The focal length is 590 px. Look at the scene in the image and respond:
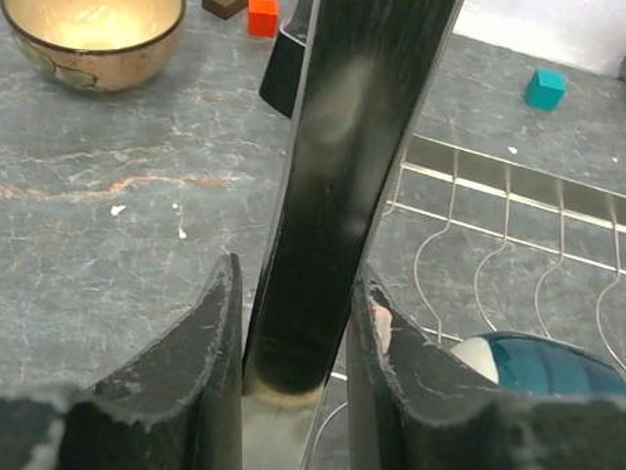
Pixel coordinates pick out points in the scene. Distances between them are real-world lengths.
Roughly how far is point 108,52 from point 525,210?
0.33 m

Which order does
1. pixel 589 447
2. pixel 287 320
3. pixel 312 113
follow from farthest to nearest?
pixel 287 320 > pixel 312 113 > pixel 589 447

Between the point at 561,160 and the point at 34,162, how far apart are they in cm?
42.0

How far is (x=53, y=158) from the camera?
1.352 ft

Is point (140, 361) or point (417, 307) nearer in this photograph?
point (140, 361)

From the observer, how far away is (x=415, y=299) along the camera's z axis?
1.305ft

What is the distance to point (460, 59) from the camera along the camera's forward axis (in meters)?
0.56

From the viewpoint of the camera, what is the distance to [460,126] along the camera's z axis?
0.51 meters

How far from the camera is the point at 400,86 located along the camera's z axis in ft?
0.28

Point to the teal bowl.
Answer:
[540,363]

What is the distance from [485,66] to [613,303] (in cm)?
25.9

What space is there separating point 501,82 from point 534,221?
166 millimetres

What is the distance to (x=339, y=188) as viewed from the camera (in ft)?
0.33

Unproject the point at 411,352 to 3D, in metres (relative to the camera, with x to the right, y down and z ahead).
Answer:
(0.015, 0.018, 0.091)

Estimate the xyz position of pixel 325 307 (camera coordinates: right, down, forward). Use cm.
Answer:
(0.3, 1.4, 11.7)

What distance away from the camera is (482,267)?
42.2 cm

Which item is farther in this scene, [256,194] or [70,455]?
[256,194]

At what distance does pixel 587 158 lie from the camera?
51.1 cm
